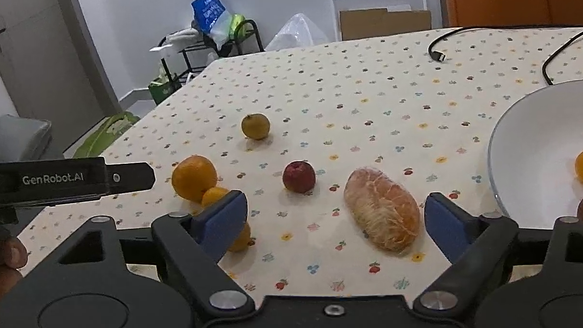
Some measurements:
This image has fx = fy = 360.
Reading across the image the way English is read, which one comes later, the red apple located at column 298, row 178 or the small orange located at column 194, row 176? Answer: the red apple
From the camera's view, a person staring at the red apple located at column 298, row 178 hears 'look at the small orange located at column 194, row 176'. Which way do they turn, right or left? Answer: left
